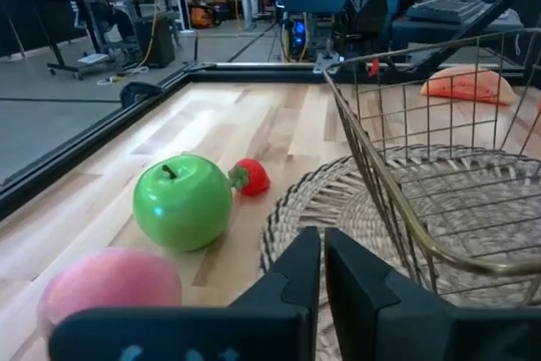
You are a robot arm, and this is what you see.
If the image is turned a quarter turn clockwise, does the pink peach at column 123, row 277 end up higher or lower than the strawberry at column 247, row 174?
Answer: Higher
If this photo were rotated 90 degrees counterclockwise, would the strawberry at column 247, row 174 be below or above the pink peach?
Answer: Above
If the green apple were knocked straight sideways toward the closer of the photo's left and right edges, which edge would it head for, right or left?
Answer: Left
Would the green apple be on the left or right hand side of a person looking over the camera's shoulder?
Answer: Left
